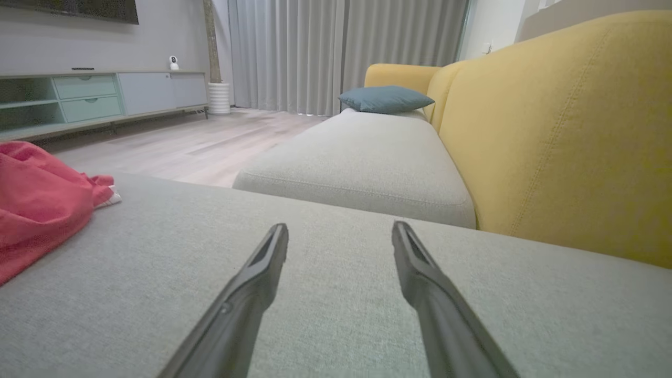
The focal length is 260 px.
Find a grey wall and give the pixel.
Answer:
(46, 41)

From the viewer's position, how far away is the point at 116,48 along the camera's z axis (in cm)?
215.6

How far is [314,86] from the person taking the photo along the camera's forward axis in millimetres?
3559

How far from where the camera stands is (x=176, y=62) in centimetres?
269.8

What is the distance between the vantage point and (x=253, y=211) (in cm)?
34.1

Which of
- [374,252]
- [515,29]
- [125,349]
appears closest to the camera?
[125,349]

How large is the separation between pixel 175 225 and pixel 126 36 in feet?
9.869

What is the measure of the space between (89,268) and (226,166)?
1.469 meters

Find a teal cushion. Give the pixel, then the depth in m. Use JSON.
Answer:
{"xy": [386, 98], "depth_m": 1.531}

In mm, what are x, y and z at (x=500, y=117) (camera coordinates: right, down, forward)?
(348, -196, 541)

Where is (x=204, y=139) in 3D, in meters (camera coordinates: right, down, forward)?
(-1.091, -0.580, 2.125)

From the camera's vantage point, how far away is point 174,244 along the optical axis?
0.855 ft

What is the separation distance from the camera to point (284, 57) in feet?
11.479

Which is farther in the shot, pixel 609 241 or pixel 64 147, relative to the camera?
pixel 64 147

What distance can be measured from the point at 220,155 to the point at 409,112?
1306 millimetres

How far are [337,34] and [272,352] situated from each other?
3.826 m

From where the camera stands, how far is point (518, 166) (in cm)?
44.0

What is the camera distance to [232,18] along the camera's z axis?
3.430 m

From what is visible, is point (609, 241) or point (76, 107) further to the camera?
point (76, 107)

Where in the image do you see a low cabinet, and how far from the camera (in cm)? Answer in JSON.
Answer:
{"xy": [84, 99], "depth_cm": 173.0}
